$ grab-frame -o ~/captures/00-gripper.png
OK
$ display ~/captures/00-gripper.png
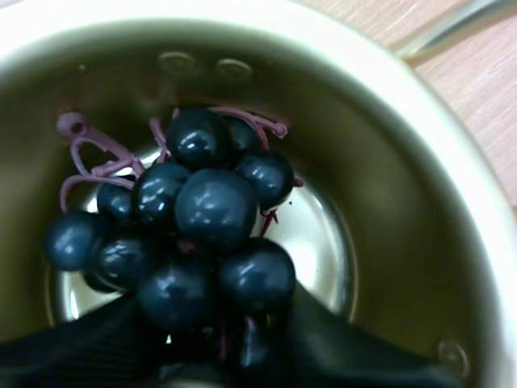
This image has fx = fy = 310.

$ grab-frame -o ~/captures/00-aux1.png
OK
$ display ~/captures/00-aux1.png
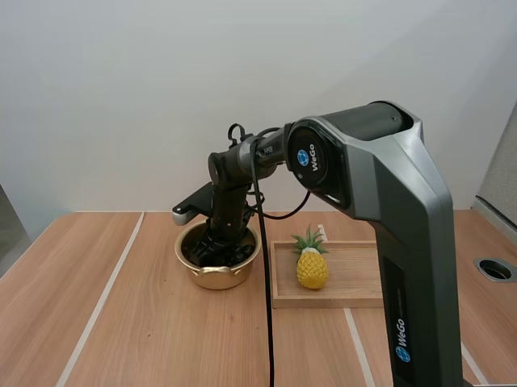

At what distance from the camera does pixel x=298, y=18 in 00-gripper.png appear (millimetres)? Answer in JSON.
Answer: {"result_mm": 64}
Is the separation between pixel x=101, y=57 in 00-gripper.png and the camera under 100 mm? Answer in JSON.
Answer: {"result": true}
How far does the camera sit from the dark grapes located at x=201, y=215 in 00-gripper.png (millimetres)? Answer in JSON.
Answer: {"result_mm": 80}
